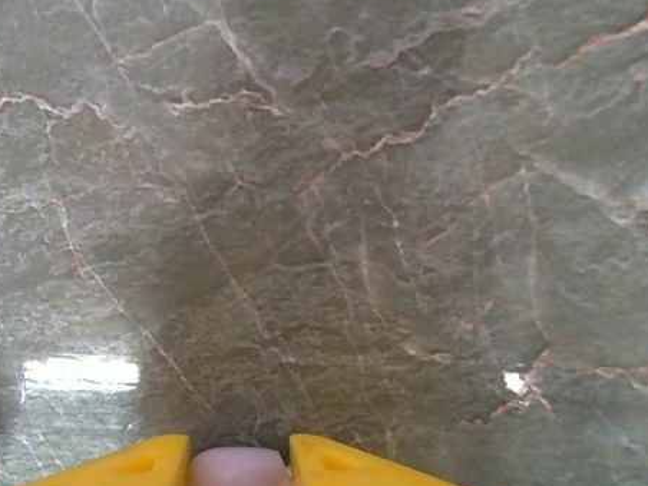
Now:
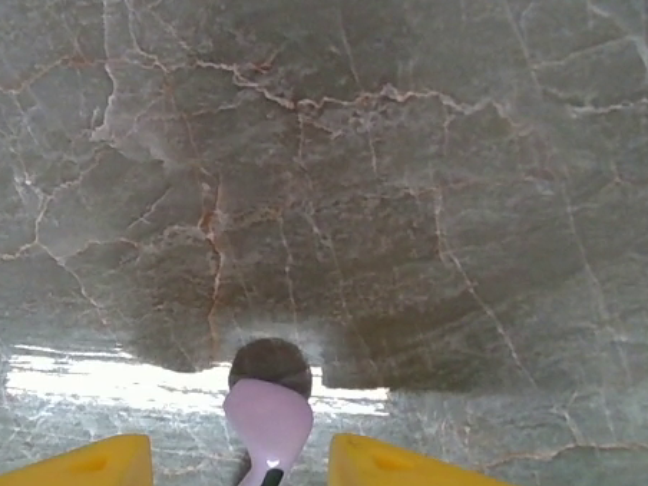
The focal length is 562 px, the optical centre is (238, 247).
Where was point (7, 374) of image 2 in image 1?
out of view
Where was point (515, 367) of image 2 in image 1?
[188, 392]
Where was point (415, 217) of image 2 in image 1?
[44, 231]
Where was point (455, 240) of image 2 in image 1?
[89, 255]
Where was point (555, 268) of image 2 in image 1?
[200, 283]
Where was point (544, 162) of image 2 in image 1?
[157, 166]
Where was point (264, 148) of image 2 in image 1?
out of view
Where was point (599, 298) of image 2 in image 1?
[255, 316]
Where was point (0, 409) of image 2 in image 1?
out of view
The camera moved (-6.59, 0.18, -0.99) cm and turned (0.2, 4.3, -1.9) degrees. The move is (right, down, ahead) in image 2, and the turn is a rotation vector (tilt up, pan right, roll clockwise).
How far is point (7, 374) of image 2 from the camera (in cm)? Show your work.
Match in image 1: out of view, so can't triangulate
Depth ~ 11.3 cm
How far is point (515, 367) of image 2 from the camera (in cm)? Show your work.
Match in image 1: (188, 392)
Lens distortion: small
With the camera's turn undone = (188, 392) rotated by (-0.2, -4.3, 1.9) degrees = (140, 393)
Disparity in x = 140 - 515 = -375 px
Pixels from centre = 140 - 238 = -98 px
Depth = (focal length * move right - pixels from centre * move ahead) / disparity = (562 * (-6.59) - (-98) * (-0.99)) / (-375) = (-3703.58 - 97.02) / (-375) = -3800.6 / (-375) = 10.1 cm
